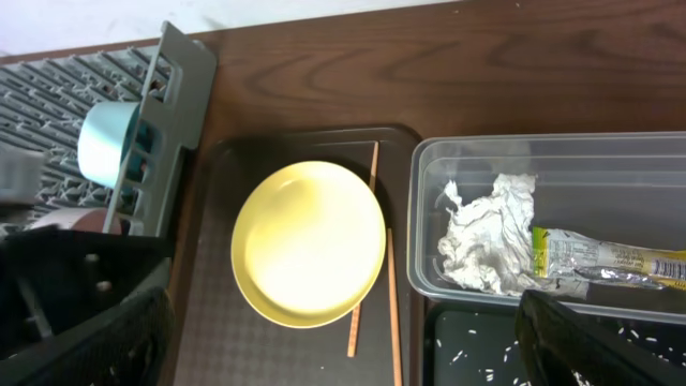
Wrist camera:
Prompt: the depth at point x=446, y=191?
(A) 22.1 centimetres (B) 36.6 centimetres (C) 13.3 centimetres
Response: B

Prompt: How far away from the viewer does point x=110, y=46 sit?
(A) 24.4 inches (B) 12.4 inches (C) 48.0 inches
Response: A

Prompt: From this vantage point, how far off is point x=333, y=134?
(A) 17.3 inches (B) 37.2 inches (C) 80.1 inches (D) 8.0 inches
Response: A

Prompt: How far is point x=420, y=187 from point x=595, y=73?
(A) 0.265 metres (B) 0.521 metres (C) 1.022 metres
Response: A

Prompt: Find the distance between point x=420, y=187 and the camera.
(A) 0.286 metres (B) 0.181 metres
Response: A

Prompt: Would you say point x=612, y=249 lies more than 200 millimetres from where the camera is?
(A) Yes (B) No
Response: A

